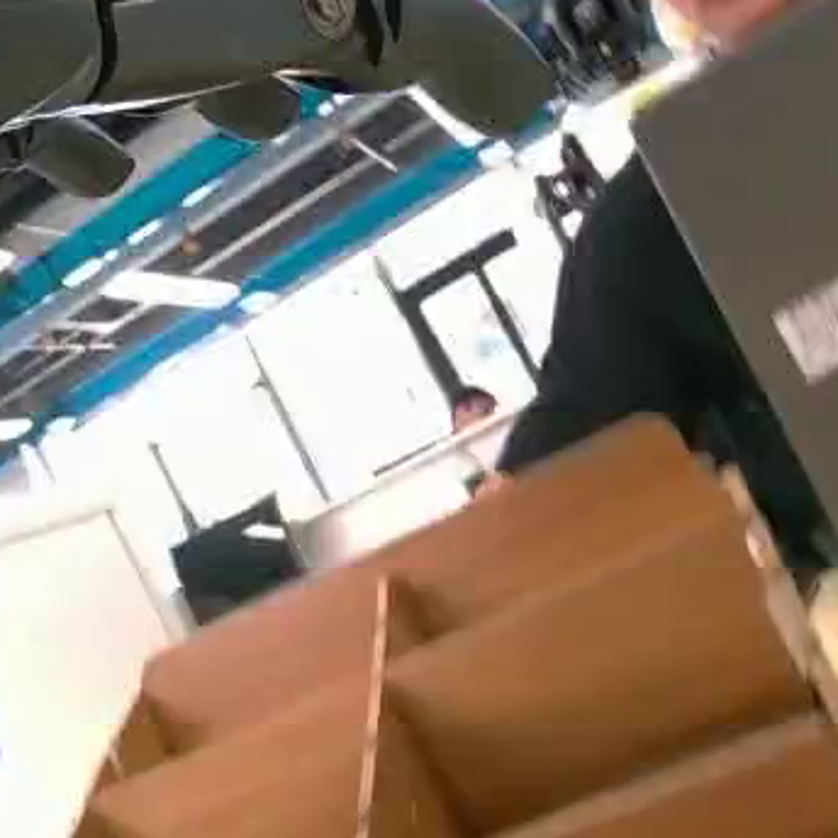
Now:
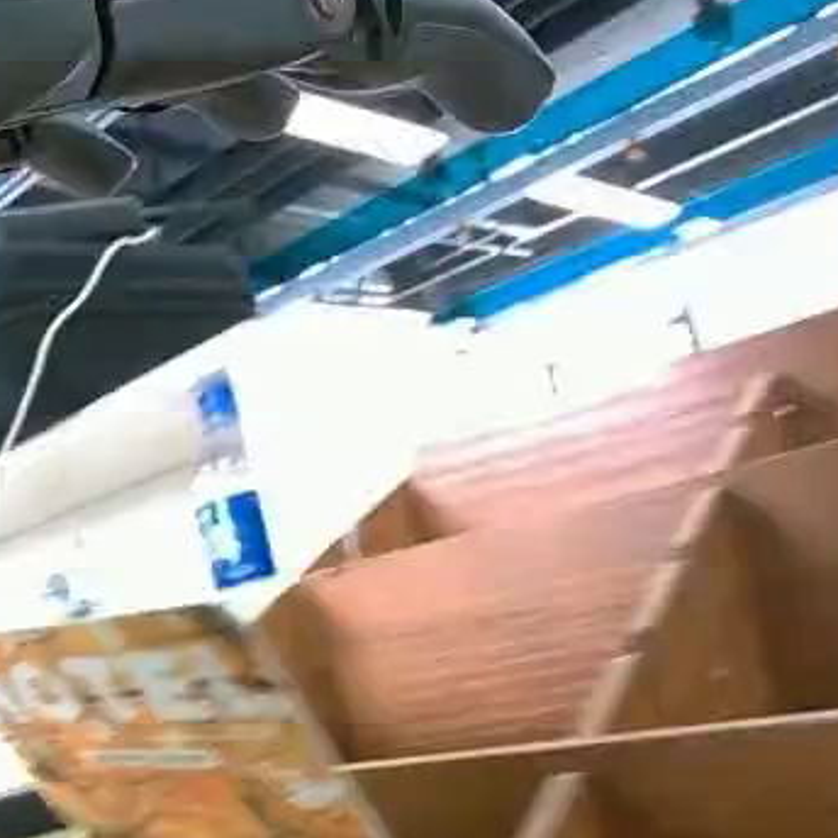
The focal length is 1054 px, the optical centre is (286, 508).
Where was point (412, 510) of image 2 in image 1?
[158, 724]
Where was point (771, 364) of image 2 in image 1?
[385, 571]
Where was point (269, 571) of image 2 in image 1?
out of view
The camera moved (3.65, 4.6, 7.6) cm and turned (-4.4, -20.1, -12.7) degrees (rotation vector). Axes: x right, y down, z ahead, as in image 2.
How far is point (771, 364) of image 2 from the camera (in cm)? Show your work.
Same point in image 1: (385, 571)
Lens distortion: small
With the camera's turn undone = (385, 571) rotated by (4.4, 20.1, 12.7) degrees = (775, 558)
Shift in y = 558 - 364 = 194 px
Pixels from centre = 558 - 508 = 50 px
Depth = (focal length * move down - pixels from centre * move ahead) / shift = (1054 * 4.6 - 50 * 7.6) / 194 = (4848.4 - 380) / 194 = 4468.4 / 194 = 23.0 cm
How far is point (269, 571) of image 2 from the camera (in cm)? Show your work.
Same point in image 1: out of view, so can't triangulate
Depth by eye: about 54.4 cm
